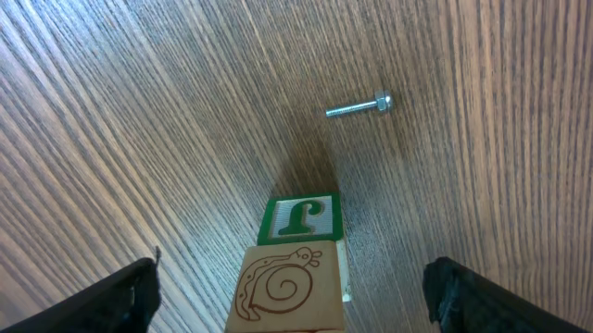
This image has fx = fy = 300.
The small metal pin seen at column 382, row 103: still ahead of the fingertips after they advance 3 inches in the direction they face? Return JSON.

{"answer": false}

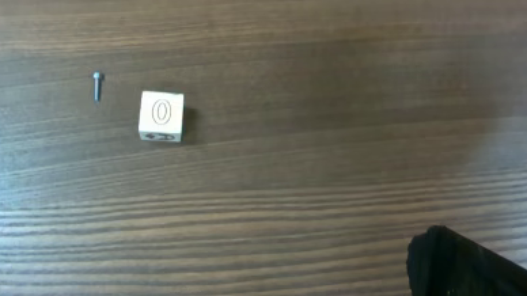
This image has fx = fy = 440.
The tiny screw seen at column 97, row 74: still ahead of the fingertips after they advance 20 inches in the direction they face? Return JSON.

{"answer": false}

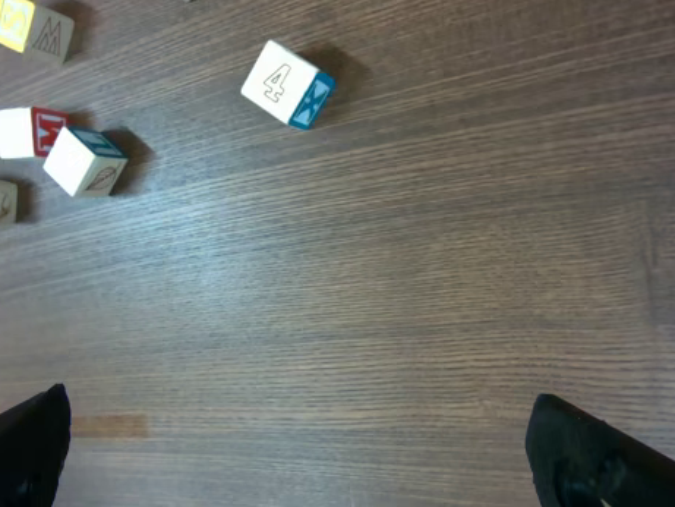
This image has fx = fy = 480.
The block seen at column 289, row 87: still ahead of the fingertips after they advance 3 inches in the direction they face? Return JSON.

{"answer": true}

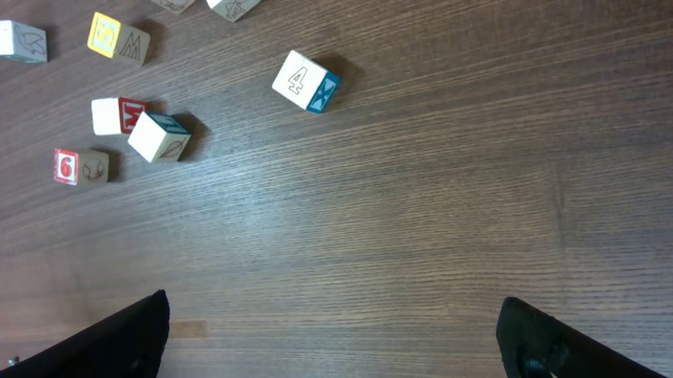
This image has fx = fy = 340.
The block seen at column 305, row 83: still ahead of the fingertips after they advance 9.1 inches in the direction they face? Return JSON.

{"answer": false}

